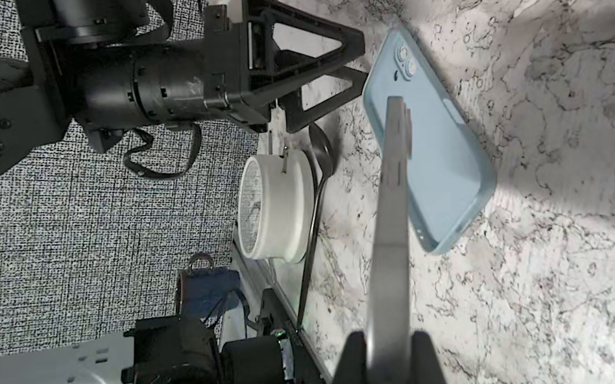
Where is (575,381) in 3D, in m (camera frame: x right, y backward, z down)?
(0.117, -0.187, 0.077)

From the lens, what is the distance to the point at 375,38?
1.165ft

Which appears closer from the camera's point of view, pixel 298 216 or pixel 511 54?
pixel 511 54

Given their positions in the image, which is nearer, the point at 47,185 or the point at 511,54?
the point at 511,54

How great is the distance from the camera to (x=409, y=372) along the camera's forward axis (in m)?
0.082

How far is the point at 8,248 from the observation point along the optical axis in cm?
69.2

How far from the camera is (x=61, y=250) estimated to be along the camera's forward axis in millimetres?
715

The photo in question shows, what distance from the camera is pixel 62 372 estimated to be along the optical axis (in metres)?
0.413

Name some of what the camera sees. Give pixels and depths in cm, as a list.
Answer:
- phone [444, 163]: 26.6 cm

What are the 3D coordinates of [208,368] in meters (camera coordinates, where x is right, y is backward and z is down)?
(-0.080, -0.436, 0.138)

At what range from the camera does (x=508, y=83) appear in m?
0.218

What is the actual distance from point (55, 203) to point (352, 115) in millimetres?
489

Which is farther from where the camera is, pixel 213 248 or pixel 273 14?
pixel 213 248

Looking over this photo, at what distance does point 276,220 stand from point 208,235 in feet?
1.144

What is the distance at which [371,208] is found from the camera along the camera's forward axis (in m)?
0.358

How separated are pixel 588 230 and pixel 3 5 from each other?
70.2 centimetres

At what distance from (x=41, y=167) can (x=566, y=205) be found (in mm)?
677

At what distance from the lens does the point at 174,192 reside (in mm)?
738
